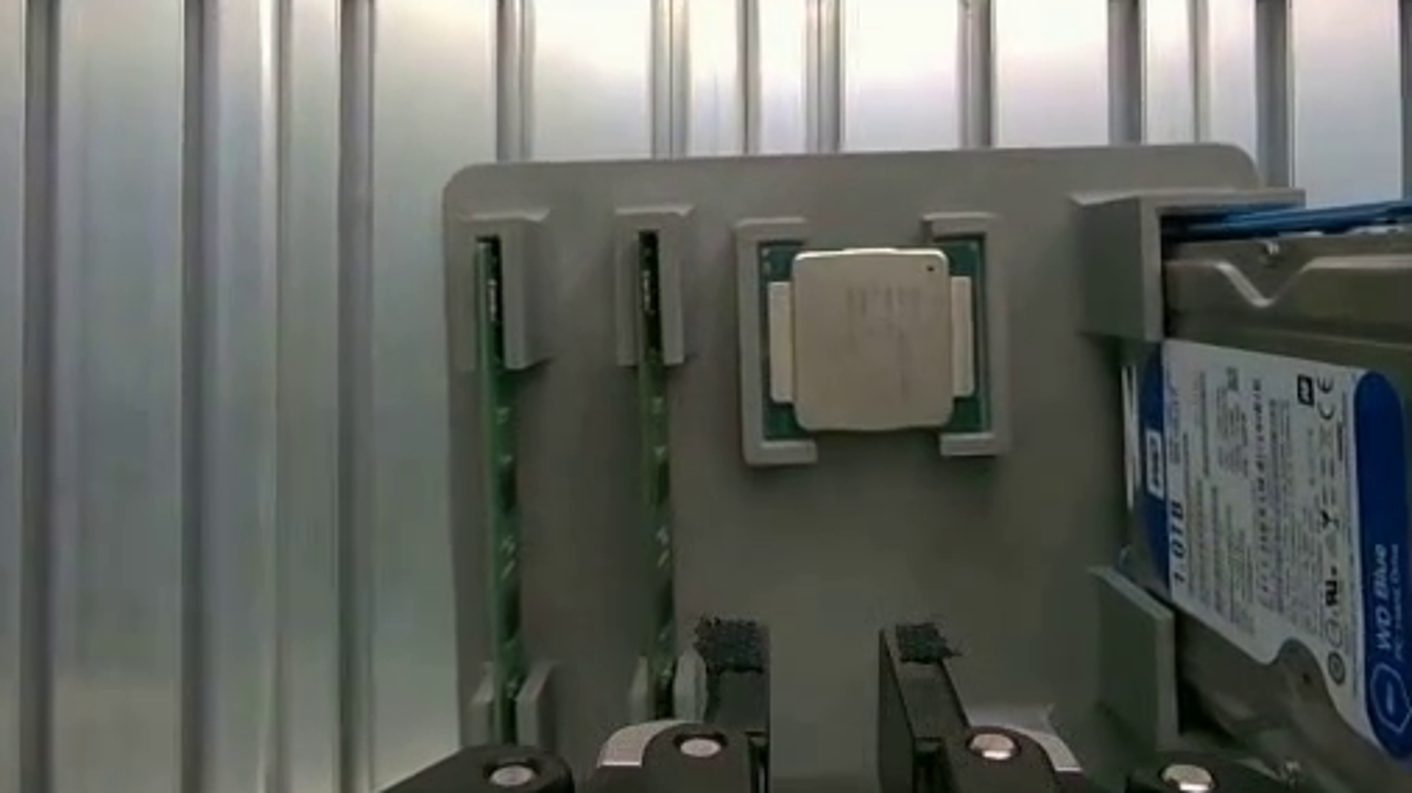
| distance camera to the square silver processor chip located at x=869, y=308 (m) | 0.263 |
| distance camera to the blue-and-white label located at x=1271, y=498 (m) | 0.201 |
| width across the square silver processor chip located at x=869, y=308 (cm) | 3.7 |
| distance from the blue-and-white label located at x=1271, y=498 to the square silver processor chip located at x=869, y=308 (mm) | 97 |
